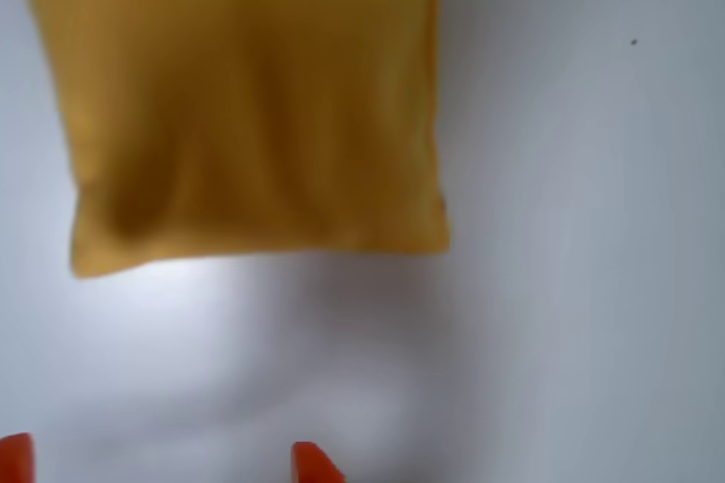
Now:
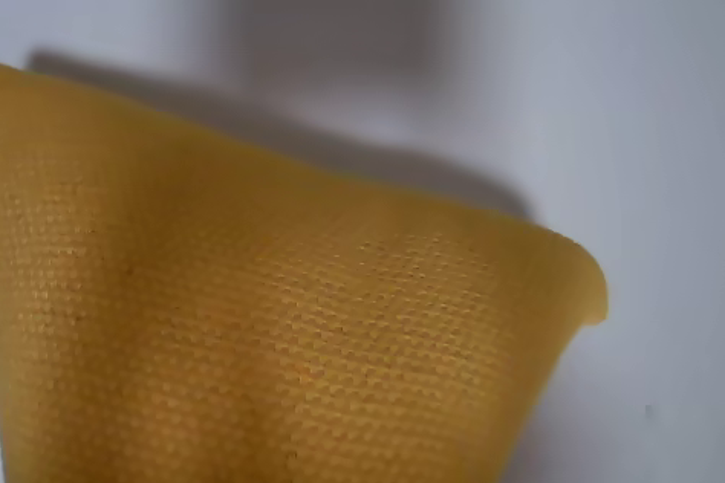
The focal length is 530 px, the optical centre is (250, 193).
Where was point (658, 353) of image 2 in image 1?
[646, 17]
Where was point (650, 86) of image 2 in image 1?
out of view
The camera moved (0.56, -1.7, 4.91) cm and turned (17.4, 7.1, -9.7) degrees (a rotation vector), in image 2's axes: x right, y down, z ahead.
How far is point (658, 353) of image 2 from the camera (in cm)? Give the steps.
In image 1: (646, 17)
Lens distortion: small
Corrected for the turn = (646, 17) rotated by (-17.4, -7.1, 9.7) degrees = (550, 246)
Disparity in x = 550 − 658 = -108 px
Pixels from centre = 550 − 250 = 300 px
Depth = (focal length × move right − pixels from centre × move ahead) ÷ disparity = (530 × 0.56 − 300 × 4.91) ÷ (-108) = (296.8 − 1473) ÷ (-108) = -1176.2 ÷ (-108) = 10.9 cm
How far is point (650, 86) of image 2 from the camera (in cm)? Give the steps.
In image 1: out of view, so can't triangulate
Depth ≈ 10.3 cm
